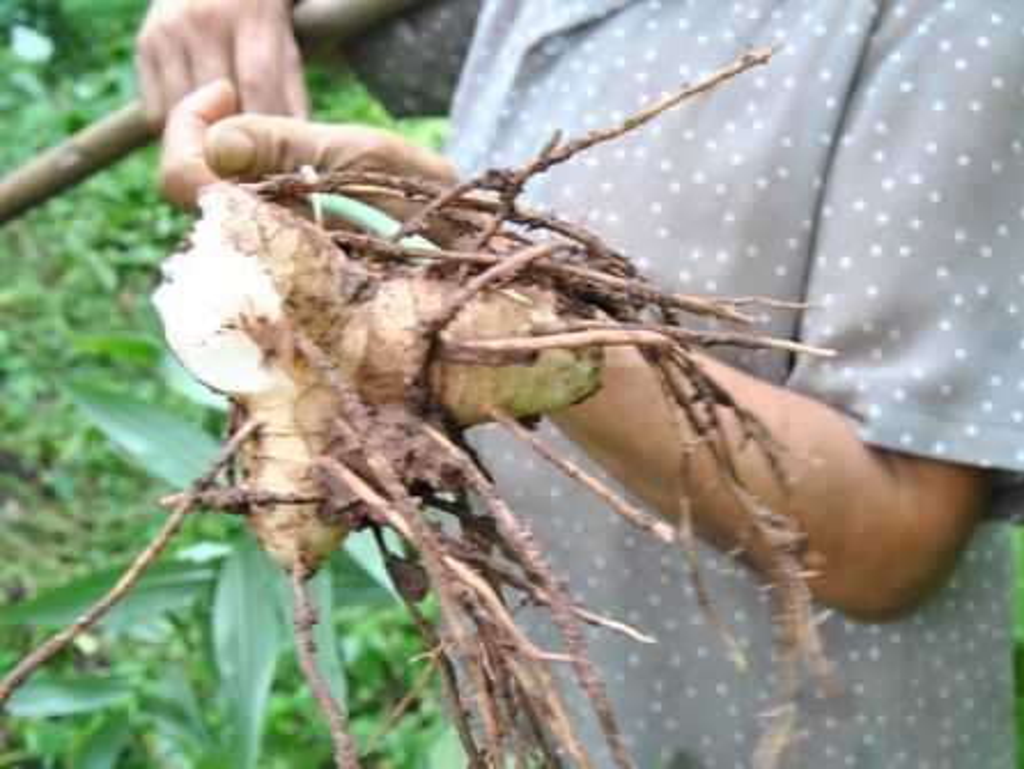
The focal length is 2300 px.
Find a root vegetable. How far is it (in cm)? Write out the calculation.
Pixel: (352, 322)
Endpoints: (159, 308), (577, 400)
Apparent span = sqrt((577 - 159)^2 + (400 - 308)^2) = 428 px
Real span: about 14.0 cm
Distance = focal length * real span / apparent span = 2300 * 14.0 / 428 = 75.2 cm
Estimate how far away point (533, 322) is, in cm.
77.0
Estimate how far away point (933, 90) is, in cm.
90.2
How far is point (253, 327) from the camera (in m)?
0.746
